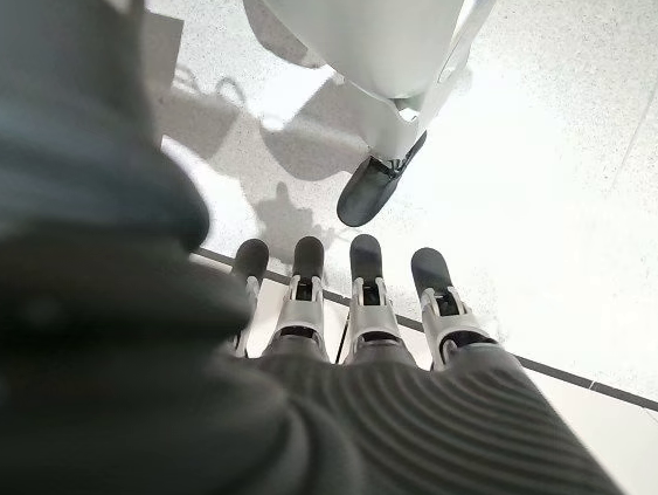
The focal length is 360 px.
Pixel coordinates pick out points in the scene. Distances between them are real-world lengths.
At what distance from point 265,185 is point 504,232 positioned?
0.36m

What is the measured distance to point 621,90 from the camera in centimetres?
50.2

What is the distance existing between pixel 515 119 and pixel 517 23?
0.397 feet

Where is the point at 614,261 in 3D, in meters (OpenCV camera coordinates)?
(0.397, 0.018, 0.544)

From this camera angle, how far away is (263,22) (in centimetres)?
55.8

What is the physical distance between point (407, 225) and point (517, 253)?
0.522 ft

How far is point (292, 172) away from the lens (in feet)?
1.88

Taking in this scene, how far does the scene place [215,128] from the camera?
58.1cm

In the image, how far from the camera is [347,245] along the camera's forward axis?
0.57 m

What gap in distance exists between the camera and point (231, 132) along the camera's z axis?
0.58 m

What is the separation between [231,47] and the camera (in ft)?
1.86

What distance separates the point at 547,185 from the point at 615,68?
0.16 metres

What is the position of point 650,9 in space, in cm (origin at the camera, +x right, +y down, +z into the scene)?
(40.4, -30.0, 48.1)

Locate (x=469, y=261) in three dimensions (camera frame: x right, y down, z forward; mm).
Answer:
(207, 20, 558)

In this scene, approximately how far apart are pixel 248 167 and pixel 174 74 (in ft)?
0.63

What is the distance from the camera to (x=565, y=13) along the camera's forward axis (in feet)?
1.60

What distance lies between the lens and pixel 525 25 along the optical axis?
0.49 meters

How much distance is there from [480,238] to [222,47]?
49.2cm
